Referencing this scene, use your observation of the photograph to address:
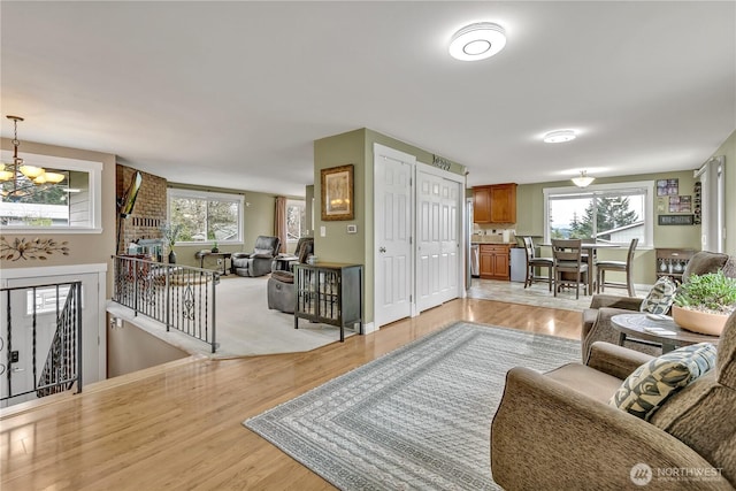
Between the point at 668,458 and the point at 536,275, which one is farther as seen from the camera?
the point at 536,275

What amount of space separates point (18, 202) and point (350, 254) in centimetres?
467

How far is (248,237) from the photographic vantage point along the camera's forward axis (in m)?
9.72

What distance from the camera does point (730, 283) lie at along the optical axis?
5.57ft

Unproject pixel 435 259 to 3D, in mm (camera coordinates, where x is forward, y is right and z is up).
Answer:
(5156, 1047, -215)

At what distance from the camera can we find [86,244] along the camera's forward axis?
4.89 metres

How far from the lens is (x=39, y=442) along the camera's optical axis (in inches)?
70.9

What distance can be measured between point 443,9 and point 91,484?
2.92 m

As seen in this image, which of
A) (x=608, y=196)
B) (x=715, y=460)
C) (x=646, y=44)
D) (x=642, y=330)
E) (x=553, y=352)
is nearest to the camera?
(x=715, y=460)

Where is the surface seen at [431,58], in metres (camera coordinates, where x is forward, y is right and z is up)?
(2.31, 0.45, 1.31)

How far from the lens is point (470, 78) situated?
2.64 metres

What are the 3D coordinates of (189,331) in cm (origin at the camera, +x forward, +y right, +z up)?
(378, -204, -98)

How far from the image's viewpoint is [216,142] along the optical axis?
4.52 meters

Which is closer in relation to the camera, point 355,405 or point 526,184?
point 355,405

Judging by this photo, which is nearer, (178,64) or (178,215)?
(178,64)

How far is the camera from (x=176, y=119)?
357 centimetres

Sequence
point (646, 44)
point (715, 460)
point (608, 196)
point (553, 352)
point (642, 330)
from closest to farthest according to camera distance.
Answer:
1. point (715, 460)
2. point (642, 330)
3. point (646, 44)
4. point (553, 352)
5. point (608, 196)

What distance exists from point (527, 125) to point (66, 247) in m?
6.35

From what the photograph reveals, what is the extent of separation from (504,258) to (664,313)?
589 cm

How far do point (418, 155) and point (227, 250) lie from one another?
672 centimetres

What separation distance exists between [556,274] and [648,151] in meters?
2.35

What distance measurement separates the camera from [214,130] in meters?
4.00

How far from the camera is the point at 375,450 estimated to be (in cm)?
175
